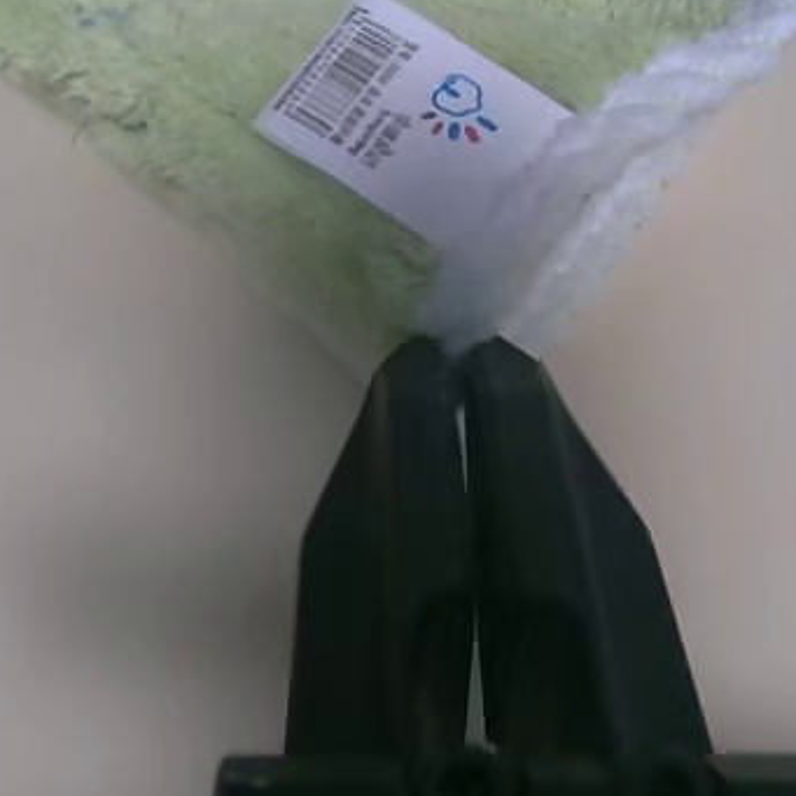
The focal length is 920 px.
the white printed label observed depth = 14.9 cm
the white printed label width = 3.2 cm
